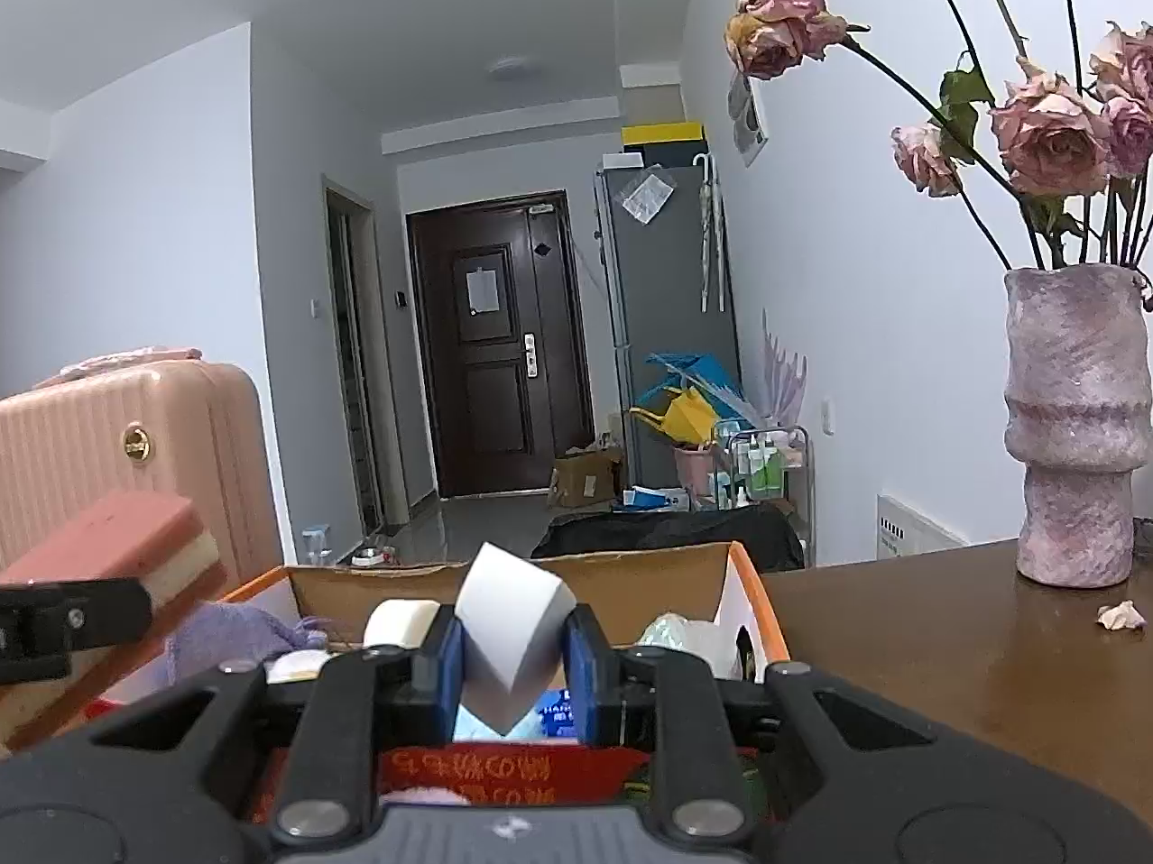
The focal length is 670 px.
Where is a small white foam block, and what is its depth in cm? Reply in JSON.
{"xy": [513, 616], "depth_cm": 12.7}
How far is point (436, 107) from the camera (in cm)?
393.9
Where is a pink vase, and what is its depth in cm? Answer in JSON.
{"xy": [1077, 427], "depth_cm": 34.7}
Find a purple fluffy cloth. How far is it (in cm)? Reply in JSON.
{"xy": [243, 634], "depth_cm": 34.7}
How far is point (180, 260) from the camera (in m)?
2.618
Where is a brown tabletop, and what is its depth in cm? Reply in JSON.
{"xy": [964, 661], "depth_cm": 32.4}
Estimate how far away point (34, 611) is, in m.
0.121
